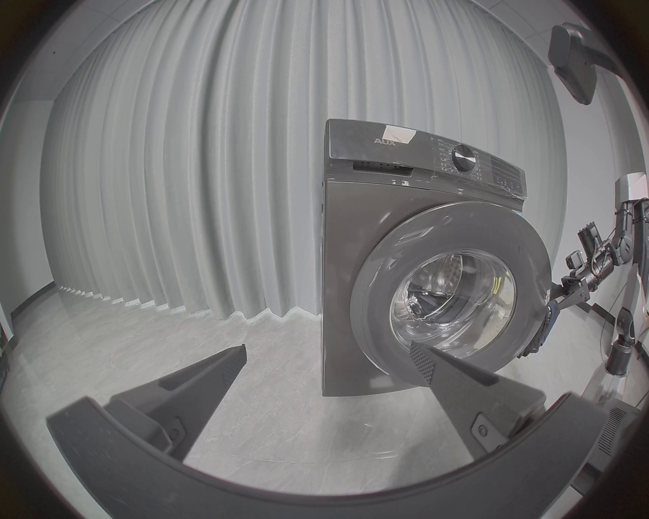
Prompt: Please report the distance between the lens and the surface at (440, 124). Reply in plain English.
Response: It's about 0.717m away.

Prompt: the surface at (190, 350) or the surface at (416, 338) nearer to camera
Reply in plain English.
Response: The surface at (416, 338) sits closer.

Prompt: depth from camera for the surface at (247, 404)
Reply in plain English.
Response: The depth is 0.500m.

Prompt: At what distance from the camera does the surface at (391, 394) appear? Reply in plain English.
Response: I'd estimate 0.547m.

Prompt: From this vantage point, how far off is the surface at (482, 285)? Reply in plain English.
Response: 0.382m or so.

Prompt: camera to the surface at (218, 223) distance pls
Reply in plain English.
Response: Approximately 0.828m.

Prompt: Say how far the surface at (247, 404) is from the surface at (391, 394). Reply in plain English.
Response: My estimate is 0.544m.

